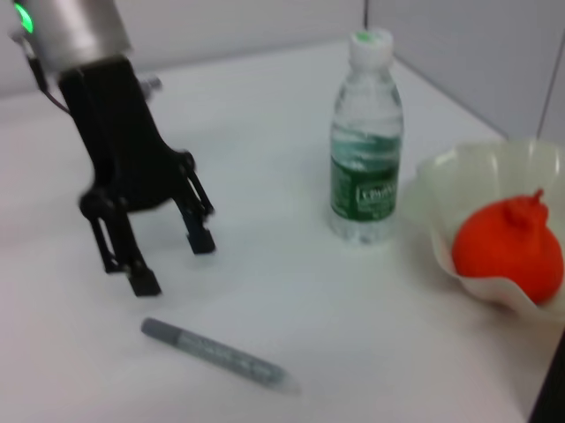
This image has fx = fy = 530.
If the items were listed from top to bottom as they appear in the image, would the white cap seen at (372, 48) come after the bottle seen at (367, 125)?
no
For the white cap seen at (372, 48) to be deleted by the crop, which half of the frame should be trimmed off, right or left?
right
